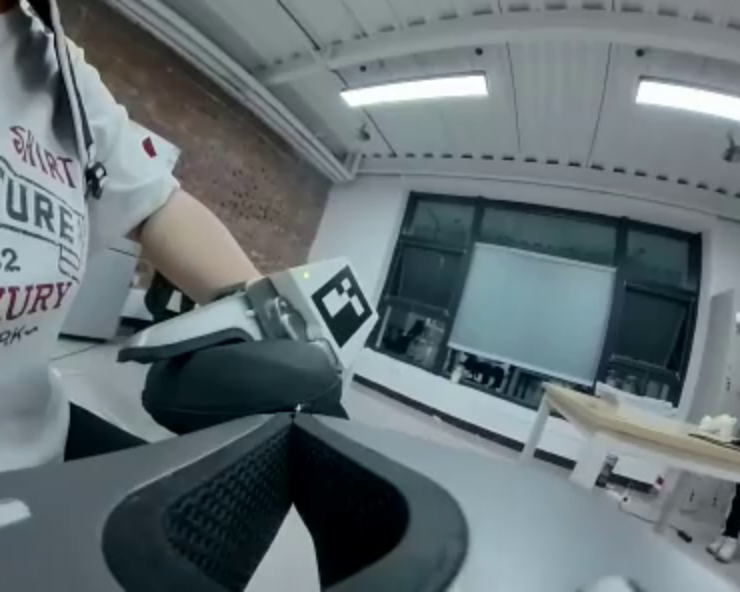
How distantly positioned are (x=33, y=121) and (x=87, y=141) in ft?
0.187

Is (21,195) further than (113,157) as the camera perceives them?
No

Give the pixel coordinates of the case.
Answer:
(235, 381)

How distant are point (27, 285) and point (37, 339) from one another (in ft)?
0.222

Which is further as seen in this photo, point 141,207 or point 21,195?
point 141,207

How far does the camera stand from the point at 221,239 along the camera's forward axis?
1.024 feet

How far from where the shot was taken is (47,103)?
12.2cm

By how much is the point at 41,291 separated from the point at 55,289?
1.5cm

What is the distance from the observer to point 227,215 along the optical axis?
2.709 metres

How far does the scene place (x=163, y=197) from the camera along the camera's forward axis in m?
0.278

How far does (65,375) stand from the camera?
105.0 cm

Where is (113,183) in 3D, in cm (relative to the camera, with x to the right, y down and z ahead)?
(-25.4, -11.0, 21.8)

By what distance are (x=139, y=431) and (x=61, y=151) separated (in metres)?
1.401

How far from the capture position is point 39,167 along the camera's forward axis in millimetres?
123

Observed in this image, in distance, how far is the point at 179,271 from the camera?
11.27 inches

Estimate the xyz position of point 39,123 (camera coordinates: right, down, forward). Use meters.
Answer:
(-0.246, -0.129, 0.119)

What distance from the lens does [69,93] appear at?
0.444 feet
